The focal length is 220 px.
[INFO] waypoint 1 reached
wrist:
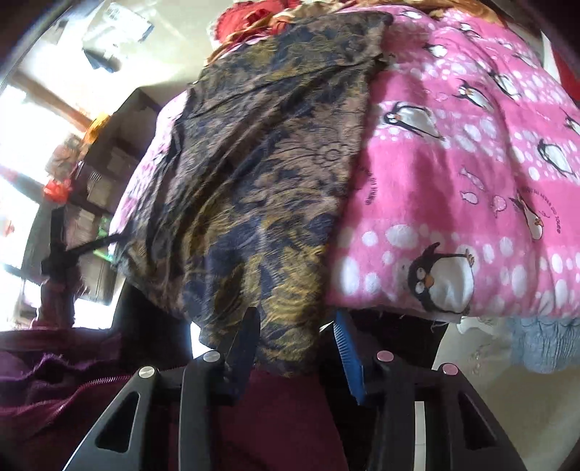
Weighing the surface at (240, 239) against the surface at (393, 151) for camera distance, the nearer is the surface at (393, 151).
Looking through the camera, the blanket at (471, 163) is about 4.7 inches away.
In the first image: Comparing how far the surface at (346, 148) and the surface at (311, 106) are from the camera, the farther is the surface at (311, 106).
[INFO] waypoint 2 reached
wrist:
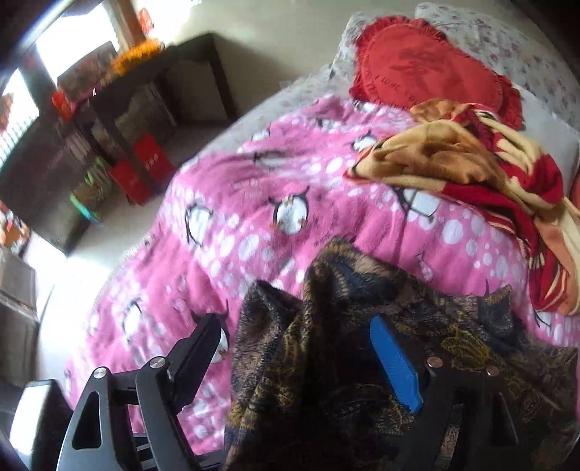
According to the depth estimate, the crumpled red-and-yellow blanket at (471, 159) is 5.2 inches from the camera.
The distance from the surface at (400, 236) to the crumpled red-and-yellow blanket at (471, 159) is 4.0 inches.
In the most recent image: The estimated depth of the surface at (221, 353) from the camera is 6.9 inches.
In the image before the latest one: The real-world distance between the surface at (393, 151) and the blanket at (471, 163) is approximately 2.6 inches.
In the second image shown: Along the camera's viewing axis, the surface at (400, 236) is 6.4 inches out.
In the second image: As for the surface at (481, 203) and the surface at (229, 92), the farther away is the surface at (229, 92).
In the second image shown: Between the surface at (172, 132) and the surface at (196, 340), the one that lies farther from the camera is the surface at (172, 132).
